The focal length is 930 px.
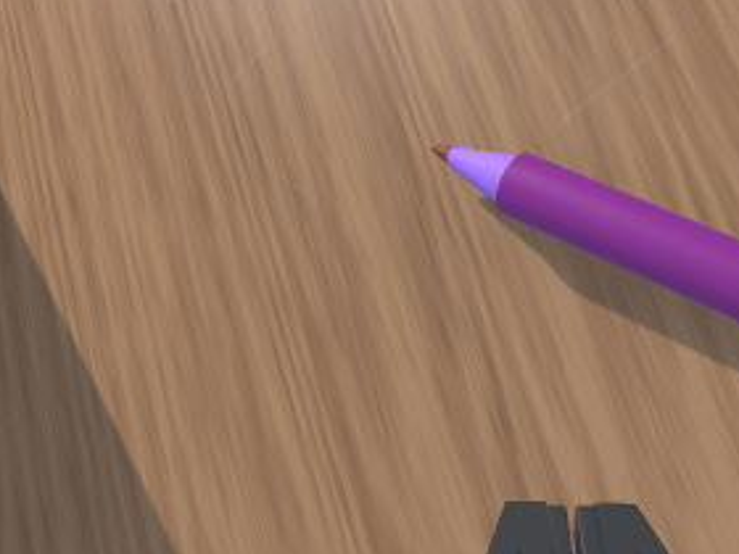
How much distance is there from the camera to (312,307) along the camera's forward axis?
0.807ft

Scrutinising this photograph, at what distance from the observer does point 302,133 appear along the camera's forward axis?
26.0 centimetres

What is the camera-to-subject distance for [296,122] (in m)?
0.261

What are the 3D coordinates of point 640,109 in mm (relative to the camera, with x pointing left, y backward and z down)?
(-61, -209, -38)

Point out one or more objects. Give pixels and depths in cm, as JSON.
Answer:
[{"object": "marker", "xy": [663, 246], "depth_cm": 18.4}]

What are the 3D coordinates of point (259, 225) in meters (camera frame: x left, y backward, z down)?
(0.030, -0.261, -0.014)

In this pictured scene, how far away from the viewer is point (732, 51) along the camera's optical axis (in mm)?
200

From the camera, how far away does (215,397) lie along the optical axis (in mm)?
257

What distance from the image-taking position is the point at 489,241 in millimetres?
222

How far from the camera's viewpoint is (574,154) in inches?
8.47

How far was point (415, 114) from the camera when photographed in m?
0.241
